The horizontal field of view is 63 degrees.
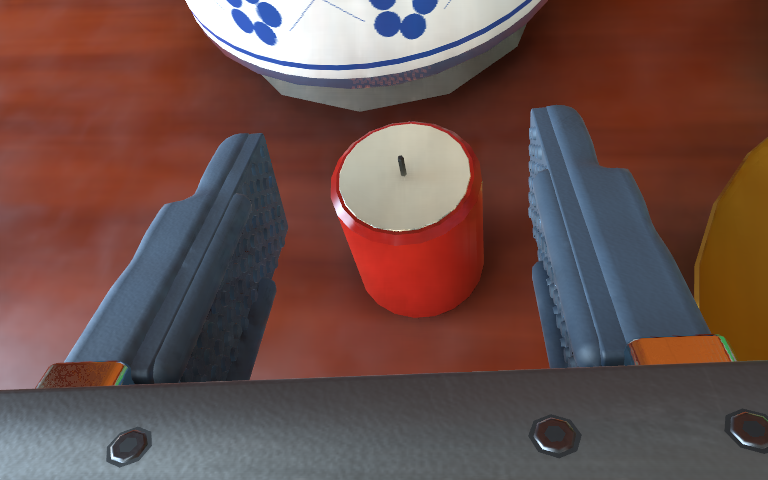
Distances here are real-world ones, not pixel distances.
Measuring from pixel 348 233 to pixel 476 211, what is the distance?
0.035m

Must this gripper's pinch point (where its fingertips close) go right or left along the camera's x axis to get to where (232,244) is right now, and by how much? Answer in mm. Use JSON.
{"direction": "left", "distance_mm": 32}

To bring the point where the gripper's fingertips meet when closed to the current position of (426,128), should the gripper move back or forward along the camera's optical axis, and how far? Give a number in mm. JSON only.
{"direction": "forward", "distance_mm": 25}

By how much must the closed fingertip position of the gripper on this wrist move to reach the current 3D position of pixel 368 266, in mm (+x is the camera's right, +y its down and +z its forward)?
(-8, 24, 29)

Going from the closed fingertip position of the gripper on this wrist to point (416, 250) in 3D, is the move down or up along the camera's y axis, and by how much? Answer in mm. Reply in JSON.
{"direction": "down", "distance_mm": 19}

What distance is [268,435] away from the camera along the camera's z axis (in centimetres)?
6.4

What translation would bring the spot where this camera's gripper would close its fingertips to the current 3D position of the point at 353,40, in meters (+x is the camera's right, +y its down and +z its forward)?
(-0.014, -0.047, 0.046)

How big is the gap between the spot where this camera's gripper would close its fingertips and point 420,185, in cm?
1.7

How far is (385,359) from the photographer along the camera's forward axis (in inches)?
7.79

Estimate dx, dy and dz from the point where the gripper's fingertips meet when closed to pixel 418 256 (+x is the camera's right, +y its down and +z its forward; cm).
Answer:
(0.5, 2.1, 1.5)

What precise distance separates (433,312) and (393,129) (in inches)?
2.33

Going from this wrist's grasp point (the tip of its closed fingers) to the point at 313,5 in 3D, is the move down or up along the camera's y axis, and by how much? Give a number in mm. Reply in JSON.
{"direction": "up", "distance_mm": 54}

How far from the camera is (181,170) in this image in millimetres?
251

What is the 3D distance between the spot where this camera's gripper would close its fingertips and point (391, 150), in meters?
0.025

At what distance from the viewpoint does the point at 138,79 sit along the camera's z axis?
283mm

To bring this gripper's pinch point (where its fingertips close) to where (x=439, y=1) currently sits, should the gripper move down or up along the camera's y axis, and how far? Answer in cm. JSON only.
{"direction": "up", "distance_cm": 5.6}

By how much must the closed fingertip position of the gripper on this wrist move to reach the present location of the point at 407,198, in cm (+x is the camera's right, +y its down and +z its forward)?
(0.2, 0.6, 1.4)

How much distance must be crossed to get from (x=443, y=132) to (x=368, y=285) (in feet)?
0.178

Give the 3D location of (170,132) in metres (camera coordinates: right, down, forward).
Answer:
(-0.089, -0.045, 0.263)

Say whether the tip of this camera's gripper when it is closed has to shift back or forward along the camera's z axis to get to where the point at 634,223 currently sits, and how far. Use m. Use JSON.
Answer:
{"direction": "back", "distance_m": 0.052}
